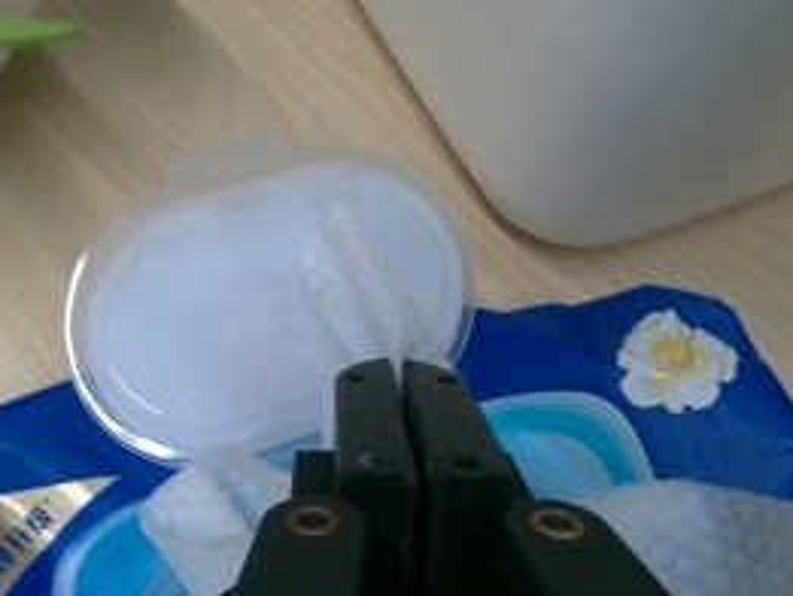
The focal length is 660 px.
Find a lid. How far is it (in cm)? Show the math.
Position in the image: (202, 348)
Endpoints: (228, 186), (308, 432)
Span in the image = √((308 − 228)² + (432 − 186)²) = 259 px
Real span ≈ 5.6 cm
Depth = focal length × real span / span in the image = 660 × 5.6 / 259 = 14.3 cm
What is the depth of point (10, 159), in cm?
20.6
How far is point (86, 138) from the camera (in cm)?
21.1
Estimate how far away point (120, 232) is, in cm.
14.3
